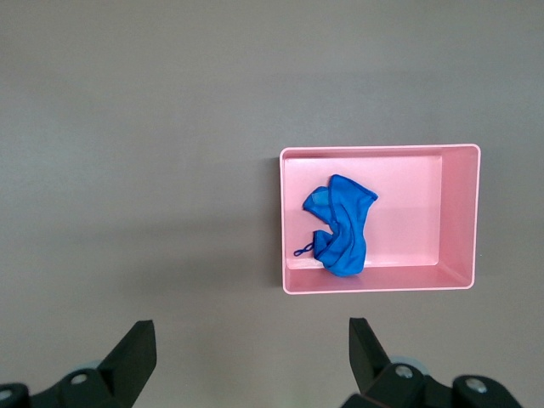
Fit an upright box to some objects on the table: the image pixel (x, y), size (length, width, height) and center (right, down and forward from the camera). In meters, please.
- pink plastic bin: [420, 232], [0.323, 0.246, 0.083], [0.181, 0.023, 0.588] m

